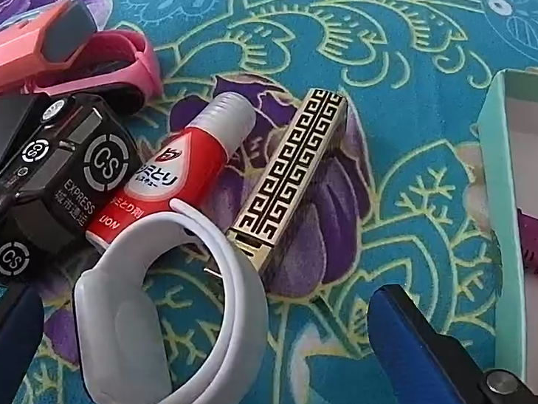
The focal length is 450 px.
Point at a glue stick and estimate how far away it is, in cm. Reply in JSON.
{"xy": [185, 167], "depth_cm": 14.6}
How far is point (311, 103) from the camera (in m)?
0.155
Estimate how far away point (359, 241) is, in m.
0.142
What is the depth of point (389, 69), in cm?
18.1
